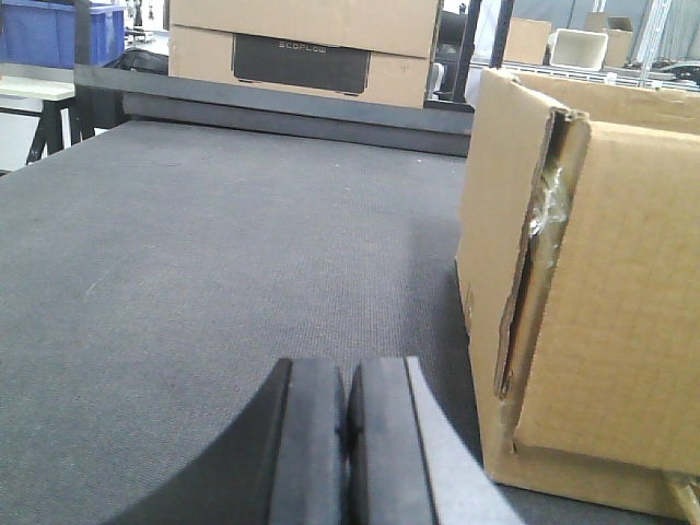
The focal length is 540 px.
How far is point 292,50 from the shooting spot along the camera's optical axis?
95.8 centimetres

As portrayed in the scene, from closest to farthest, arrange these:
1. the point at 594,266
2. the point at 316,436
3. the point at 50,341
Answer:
the point at 316,436
the point at 594,266
the point at 50,341

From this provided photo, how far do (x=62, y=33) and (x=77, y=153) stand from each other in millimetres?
758

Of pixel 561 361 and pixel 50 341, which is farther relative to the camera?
pixel 50 341

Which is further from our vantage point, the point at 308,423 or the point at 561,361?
the point at 561,361

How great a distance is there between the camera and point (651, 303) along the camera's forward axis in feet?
0.75

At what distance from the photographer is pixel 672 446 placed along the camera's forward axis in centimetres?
25.0

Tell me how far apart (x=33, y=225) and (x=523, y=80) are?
0.47 meters

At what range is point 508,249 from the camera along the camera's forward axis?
0.911 feet

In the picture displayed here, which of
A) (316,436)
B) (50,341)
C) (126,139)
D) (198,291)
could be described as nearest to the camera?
(316,436)

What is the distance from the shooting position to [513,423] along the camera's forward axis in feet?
0.89

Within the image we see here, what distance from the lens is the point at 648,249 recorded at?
0.22m

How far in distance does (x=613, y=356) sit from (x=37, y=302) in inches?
14.69

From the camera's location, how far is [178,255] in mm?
493

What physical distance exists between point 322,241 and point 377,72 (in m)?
0.52

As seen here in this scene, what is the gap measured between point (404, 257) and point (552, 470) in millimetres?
290

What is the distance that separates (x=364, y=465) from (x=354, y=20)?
957mm

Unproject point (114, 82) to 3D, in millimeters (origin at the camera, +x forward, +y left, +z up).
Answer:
(958, 391, 276)

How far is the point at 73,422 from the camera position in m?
0.29

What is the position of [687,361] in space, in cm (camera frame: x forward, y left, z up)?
(23.6, -15.2, -5.3)

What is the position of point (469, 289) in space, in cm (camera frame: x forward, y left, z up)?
(41.6, -10.2, -3.8)

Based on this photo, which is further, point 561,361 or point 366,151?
point 366,151

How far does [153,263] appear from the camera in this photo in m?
0.47
